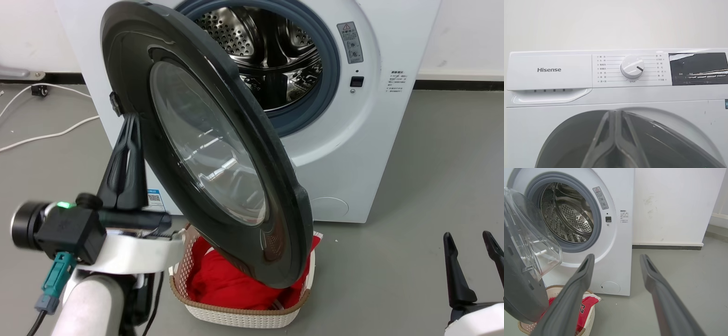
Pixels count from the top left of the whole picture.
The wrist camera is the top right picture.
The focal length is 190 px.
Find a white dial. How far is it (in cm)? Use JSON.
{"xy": [631, 67], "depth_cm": 44.3}
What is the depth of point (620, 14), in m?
1.04
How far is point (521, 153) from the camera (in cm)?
43.5
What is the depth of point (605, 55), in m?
0.46
